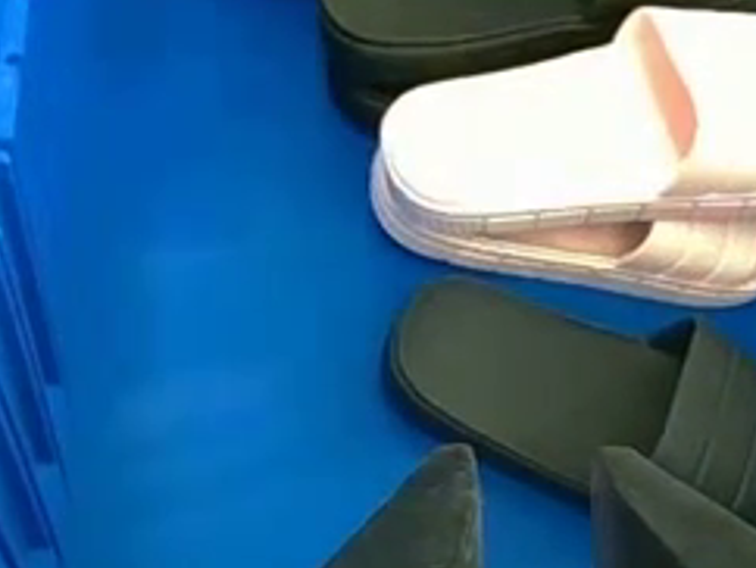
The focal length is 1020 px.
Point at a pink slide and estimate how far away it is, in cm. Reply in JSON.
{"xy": [710, 120], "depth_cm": 44.9}
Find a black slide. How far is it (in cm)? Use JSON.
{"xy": [538, 385], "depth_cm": 46.3}
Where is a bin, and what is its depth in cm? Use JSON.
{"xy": [135, 441], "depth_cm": 43.5}
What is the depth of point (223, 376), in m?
0.462
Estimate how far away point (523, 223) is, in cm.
47.3
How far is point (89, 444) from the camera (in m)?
0.427
